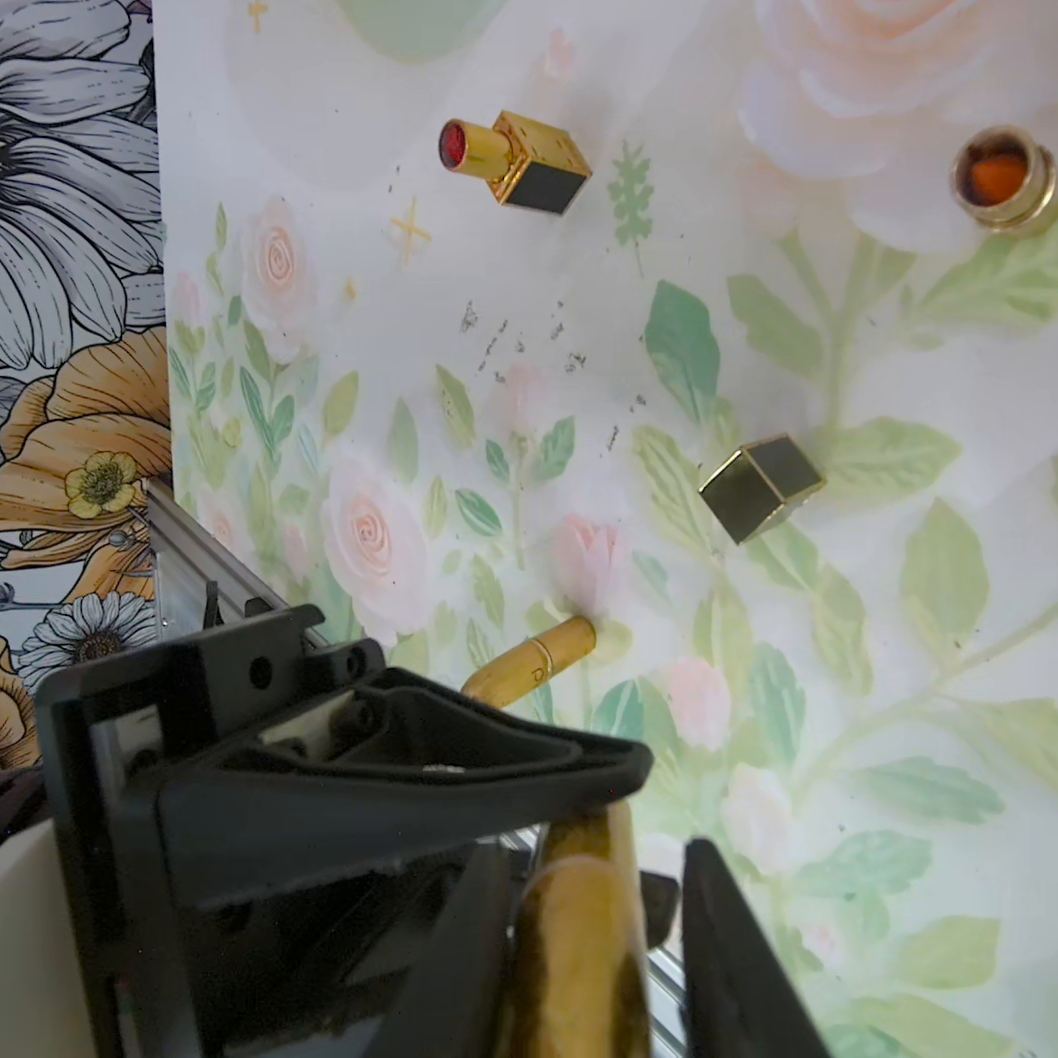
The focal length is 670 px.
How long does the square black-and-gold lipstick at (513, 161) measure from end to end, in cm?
Best guess, 5.9 centimetres.
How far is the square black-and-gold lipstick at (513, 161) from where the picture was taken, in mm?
257 millimetres or so.
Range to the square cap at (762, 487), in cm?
Roughly 21.7 centimetres.
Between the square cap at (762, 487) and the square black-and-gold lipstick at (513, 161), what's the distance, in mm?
The distance is about 150 millimetres.
